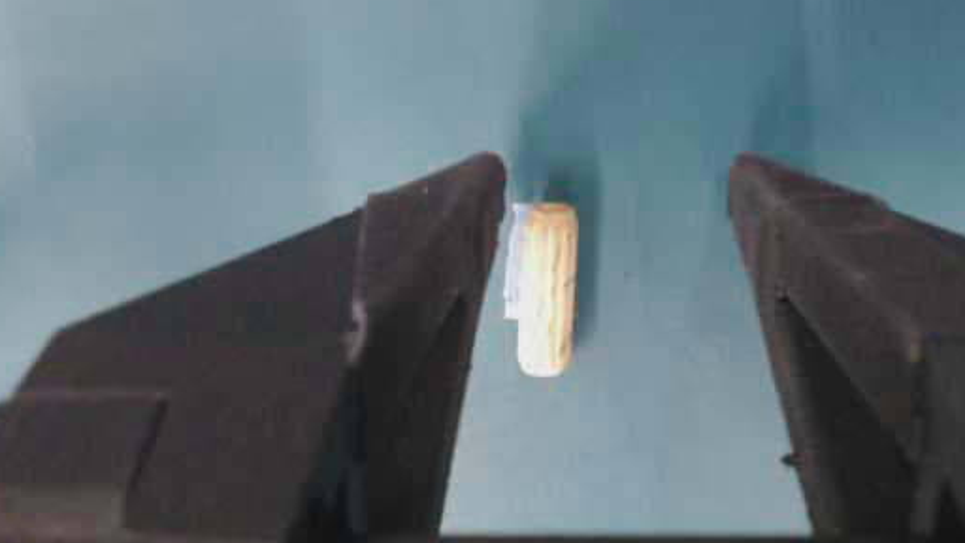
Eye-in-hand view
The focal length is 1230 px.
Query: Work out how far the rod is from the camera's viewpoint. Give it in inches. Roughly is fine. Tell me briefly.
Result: The z-distance from the camera to the rod is 6 inches.
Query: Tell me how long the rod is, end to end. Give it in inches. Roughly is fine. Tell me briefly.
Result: Tip to tip, the rod measures about 1 inch.
